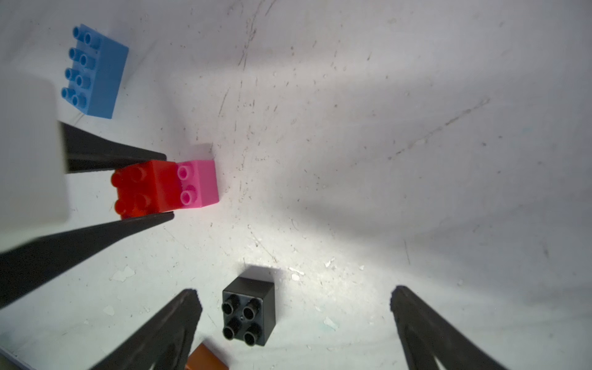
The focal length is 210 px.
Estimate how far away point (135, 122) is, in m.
0.187
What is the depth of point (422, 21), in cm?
11.4
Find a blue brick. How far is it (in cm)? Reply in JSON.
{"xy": [94, 71], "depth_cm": 17.1}
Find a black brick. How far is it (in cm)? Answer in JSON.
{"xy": [249, 308], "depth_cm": 13.3}
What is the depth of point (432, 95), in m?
0.115
